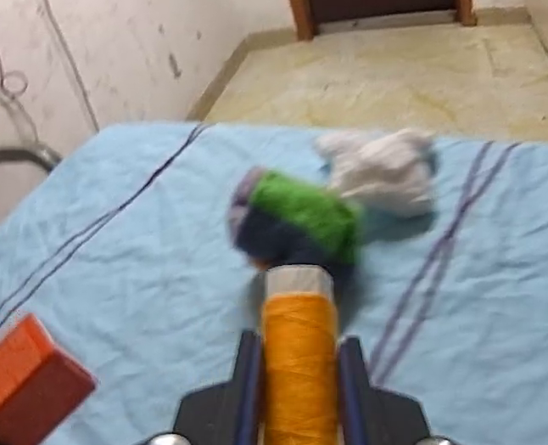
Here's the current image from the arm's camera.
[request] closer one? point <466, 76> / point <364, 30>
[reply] It's point <466, 76>.
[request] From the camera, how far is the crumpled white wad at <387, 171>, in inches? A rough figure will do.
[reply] Close to 10 in.
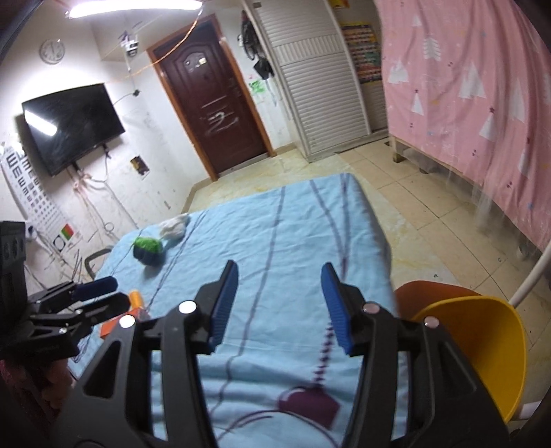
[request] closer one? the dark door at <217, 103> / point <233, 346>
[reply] It's point <233, 346>.
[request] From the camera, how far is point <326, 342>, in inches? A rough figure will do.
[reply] Close to 6 in.
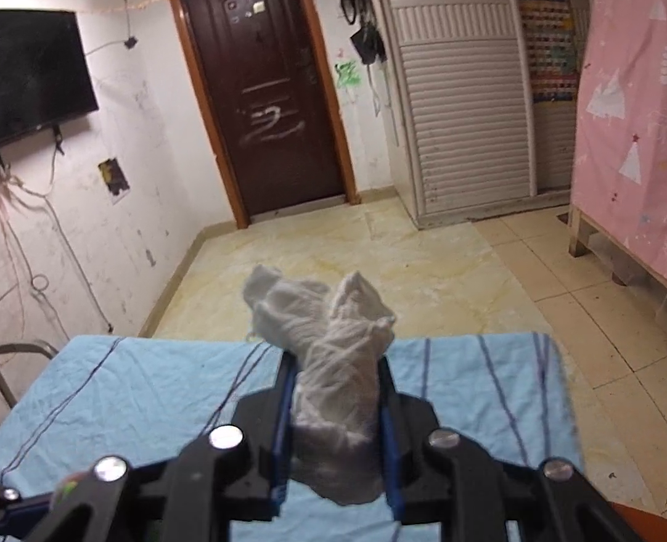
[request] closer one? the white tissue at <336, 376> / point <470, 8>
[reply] It's the white tissue at <336, 376>.
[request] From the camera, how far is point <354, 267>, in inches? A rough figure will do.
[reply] Close to 76 in.
